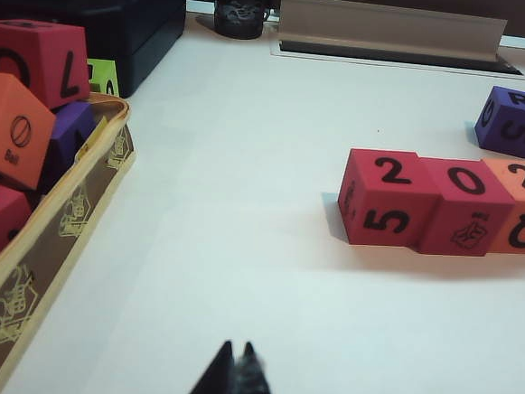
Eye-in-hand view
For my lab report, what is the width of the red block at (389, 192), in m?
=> 0.074
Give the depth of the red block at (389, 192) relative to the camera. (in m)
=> 0.267
